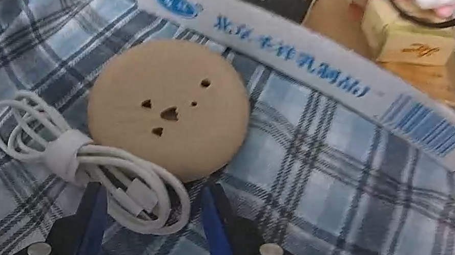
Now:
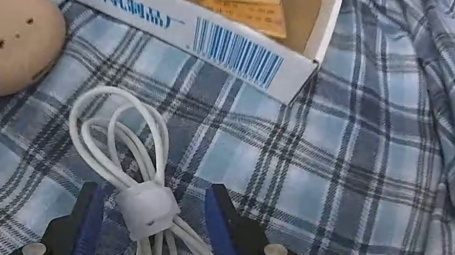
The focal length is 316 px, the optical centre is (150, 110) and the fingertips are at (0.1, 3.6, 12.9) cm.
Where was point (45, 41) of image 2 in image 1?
[233, 112]
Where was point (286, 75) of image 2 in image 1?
out of view
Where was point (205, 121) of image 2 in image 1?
[398, 200]
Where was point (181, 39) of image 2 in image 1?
[371, 109]
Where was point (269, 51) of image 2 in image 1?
out of view
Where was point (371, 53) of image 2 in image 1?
out of view
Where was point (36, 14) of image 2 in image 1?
[209, 73]
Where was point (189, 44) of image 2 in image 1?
[378, 115]
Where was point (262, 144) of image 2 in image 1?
[440, 218]
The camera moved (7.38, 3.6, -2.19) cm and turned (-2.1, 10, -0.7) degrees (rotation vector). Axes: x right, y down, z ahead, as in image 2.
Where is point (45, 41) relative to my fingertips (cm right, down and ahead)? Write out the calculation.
In image 1: (233, 112)
Lens distortion: small
Corrected for the turn = (233, 112) rotated by (2.1, -10, 0.7) degrees = (176, 101)
Disparity in x = 176 - 45 = 131 px
Pixels from centre = 176 - 150 = 26 px
Depth = (focal length * move right - pixels from centre * move ahead) / disparity = (316 * 7.38 - 26 * (-2.19)) / 131 = (2332.08 - (-56.94)) / 131 = 2389.02 / 131 = 18.2 cm
Right of the camera: about -6.4 cm
Down from the camera: about -4.2 cm
From the fingertips = (right, down, depth) - fingertips = (-6.4, -4.2, 18.2) - (0.1, 3.6, 12.9) = (-6.5, -7.8, 5.3) cm
Between the fingers? no
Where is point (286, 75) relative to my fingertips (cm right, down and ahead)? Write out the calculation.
In image 1: out of view, so can't triangulate
Depth by eye: about 15.0 cm
Right of the camera: about 7.0 cm
Down from the camera: about -1.8 cm
From the fingertips = (right, down, depth) - fingertips = (7.0, -1.8, 15.0) - (0.1, 3.6, 12.9) = (6.9, -5.4, 2.1) cm
Between the fingers? no
